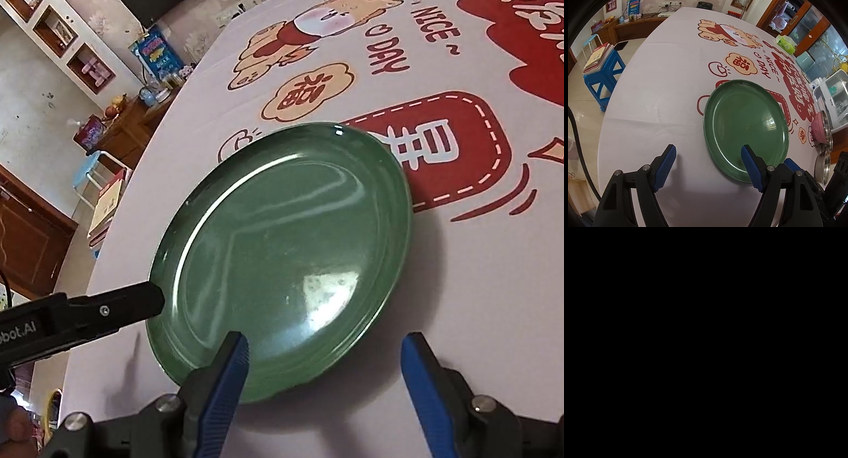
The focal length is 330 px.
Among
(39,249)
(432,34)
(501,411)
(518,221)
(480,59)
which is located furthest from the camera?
(39,249)

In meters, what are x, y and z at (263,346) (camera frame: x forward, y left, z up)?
(0.158, 0.010, -0.058)

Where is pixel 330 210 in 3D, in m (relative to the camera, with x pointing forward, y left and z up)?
(0.181, -0.026, 0.010)

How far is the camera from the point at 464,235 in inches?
5.42

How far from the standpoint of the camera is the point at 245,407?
0.15m

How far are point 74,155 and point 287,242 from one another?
3649mm

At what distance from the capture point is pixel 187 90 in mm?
500

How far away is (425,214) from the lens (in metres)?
0.15

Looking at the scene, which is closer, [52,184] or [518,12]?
[518,12]

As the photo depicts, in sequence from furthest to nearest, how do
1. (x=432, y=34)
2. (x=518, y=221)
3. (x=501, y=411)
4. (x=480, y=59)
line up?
(x=432, y=34)
(x=480, y=59)
(x=518, y=221)
(x=501, y=411)

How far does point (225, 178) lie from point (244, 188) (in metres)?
0.02

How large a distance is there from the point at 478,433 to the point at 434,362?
0.098 ft

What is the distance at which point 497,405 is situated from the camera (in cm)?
6.3

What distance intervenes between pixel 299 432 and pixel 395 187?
12.3 cm

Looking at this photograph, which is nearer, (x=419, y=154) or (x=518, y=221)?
(x=518, y=221)

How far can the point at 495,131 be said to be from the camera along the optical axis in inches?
6.19

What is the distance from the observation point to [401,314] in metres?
0.14

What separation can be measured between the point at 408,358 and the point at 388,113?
0.17 meters

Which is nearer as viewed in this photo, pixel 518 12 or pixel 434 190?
pixel 434 190

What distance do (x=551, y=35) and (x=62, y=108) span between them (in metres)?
3.90

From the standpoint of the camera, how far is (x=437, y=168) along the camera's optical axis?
0.17 m

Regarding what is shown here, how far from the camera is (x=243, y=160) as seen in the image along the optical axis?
237 millimetres

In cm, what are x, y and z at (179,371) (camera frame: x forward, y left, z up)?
(16.2, 5.7, -7.5)
